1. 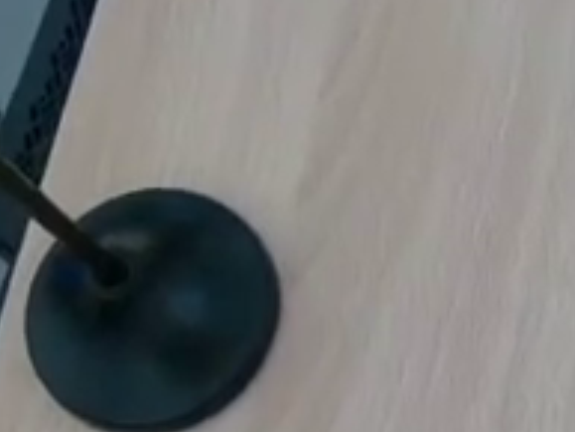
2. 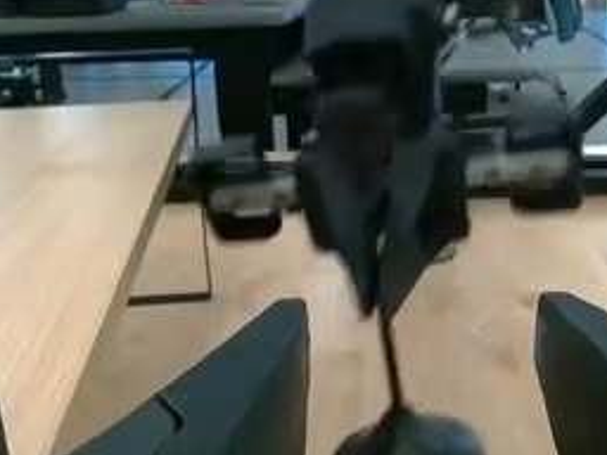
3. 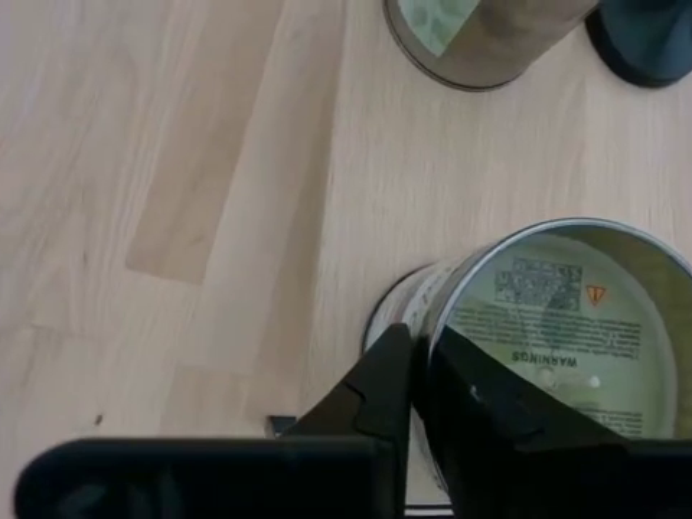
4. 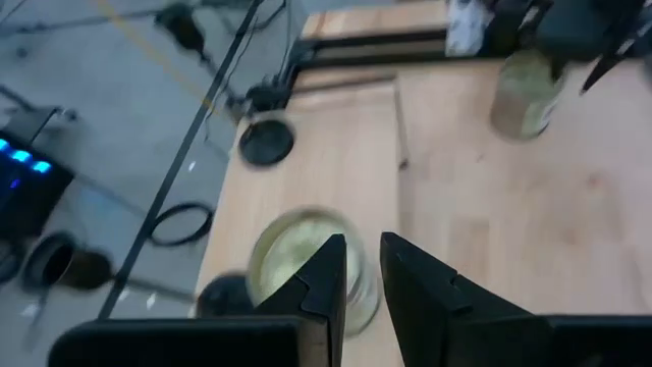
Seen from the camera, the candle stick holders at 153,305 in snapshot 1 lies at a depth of two hundred forty-seven millimetres.
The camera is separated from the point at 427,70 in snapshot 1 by two hundred seventy-eight millimetres.
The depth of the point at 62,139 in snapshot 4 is two thousand three hundred millimetres.
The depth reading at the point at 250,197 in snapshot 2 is three hundred seventy-nine millimetres.
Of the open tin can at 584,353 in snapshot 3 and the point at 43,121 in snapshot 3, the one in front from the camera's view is the open tin can at 584,353 in snapshot 3.
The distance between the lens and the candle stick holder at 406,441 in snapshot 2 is three hundred fifty-six millimetres.
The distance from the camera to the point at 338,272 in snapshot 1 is two hundred fifty-seven millimetres.
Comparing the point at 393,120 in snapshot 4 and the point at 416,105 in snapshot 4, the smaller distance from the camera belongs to the point at 393,120 in snapshot 4.
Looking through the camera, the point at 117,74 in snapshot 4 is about two thousand five hundred twenty-one millimetres away.
